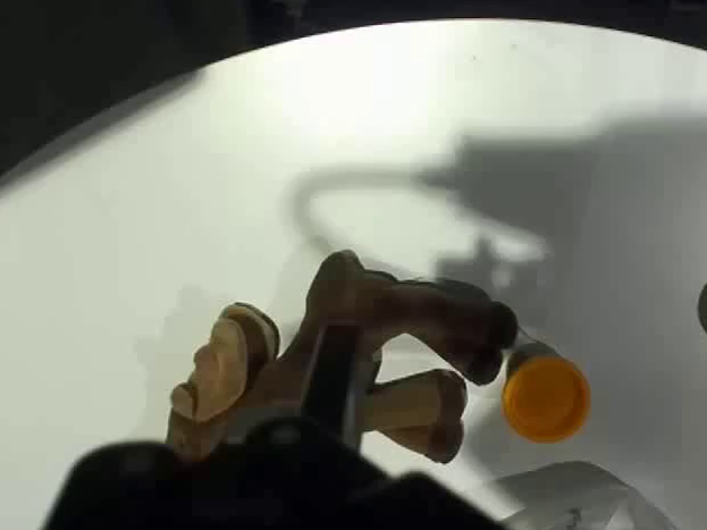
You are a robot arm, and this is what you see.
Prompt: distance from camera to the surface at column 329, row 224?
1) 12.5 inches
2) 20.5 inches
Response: 2)

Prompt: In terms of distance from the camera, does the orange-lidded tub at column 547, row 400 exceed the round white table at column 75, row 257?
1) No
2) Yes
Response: 1)

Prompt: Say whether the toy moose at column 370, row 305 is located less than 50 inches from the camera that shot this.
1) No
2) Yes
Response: 2)

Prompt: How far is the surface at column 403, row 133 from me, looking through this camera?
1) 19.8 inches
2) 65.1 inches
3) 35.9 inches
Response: 1)

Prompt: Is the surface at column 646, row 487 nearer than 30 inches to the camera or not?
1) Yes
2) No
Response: 1)

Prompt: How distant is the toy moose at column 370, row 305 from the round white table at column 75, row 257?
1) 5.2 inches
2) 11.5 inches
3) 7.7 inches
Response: 3)

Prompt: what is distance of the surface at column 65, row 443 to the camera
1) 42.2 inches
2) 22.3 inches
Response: 2)

